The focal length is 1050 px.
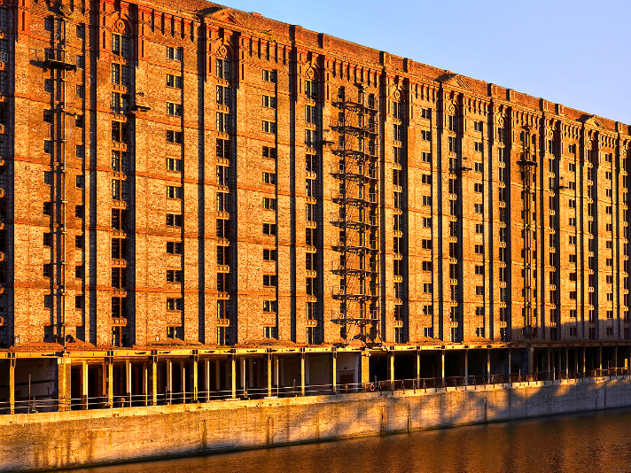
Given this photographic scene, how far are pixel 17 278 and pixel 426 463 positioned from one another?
33.7 metres

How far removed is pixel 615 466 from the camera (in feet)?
257

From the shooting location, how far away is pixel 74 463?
241ft

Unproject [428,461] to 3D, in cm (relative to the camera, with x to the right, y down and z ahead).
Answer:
(852, 1704, 7948)

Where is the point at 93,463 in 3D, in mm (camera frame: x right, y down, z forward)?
(-15955, 16341, 74705)

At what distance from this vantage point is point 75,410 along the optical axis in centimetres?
7717

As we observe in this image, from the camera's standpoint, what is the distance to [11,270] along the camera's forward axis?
78198 mm

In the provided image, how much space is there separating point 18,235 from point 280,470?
2650 centimetres

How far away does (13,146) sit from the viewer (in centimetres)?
7886

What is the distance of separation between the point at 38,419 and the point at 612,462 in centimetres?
4276

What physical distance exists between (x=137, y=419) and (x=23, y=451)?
9.83 meters

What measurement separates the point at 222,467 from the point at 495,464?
20.3m

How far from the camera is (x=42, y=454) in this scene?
2824 inches

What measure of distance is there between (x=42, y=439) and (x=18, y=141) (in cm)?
2285

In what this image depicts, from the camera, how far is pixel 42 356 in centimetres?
7890

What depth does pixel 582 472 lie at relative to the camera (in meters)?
74.6

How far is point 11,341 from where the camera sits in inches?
3057

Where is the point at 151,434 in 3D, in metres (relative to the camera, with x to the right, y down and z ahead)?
(-12.36, 14.97, 78.74)
